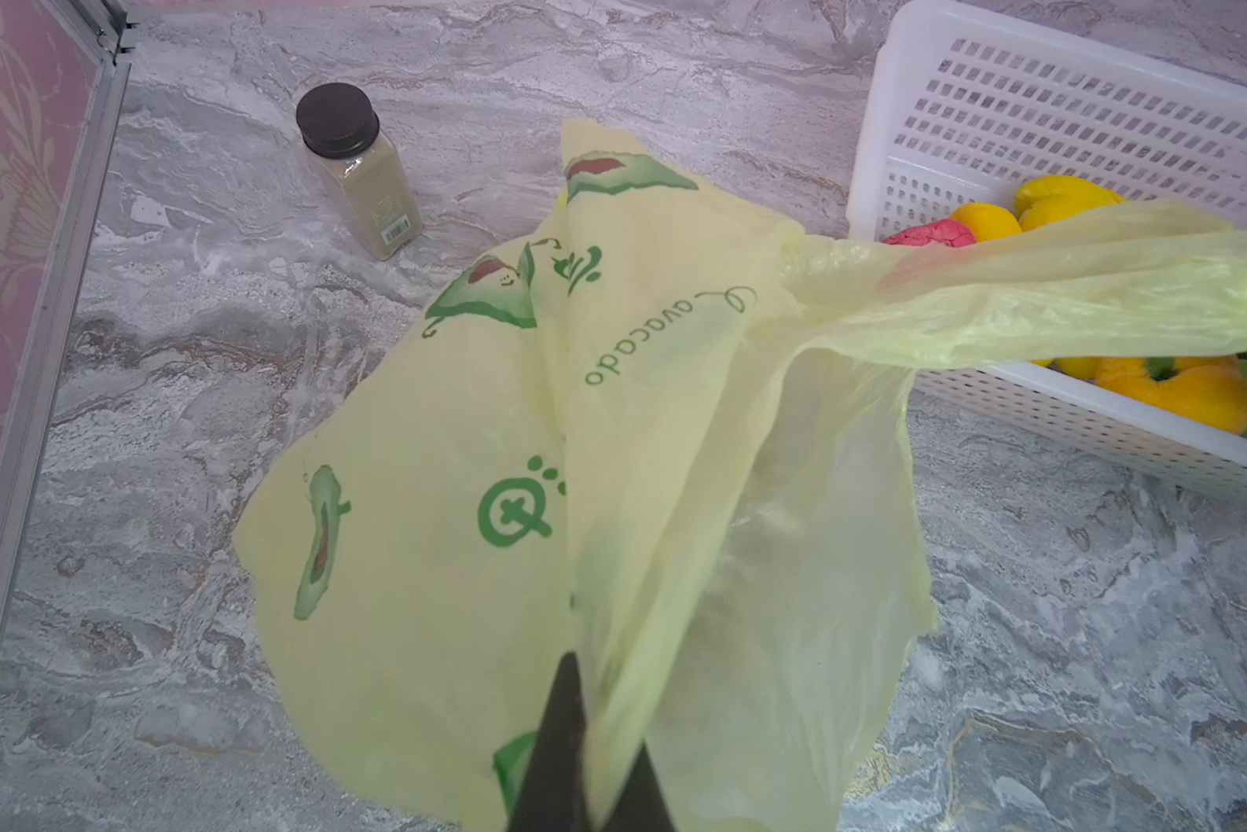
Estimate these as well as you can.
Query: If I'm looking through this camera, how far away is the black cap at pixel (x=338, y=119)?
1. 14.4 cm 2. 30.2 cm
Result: 2. 30.2 cm
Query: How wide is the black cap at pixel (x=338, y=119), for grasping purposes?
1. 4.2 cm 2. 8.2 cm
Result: 1. 4.2 cm
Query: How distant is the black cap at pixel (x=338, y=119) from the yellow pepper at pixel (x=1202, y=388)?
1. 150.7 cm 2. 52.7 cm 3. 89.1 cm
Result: 2. 52.7 cm
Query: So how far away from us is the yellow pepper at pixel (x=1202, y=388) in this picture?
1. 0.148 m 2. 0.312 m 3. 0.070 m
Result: 2. 0.312 m
